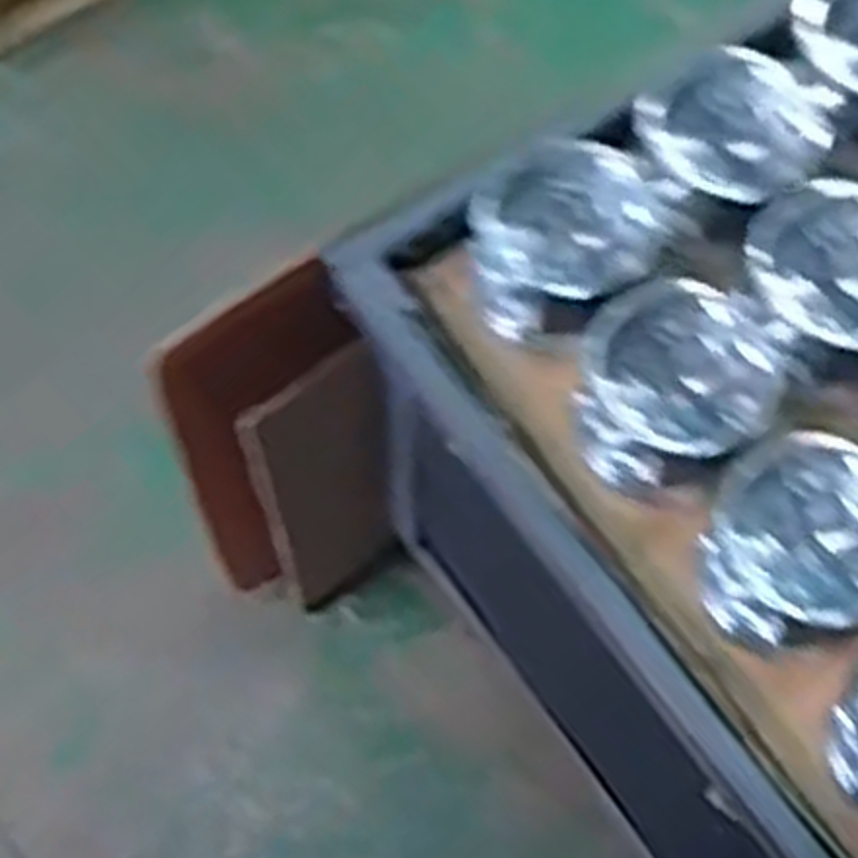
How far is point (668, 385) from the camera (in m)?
0.84
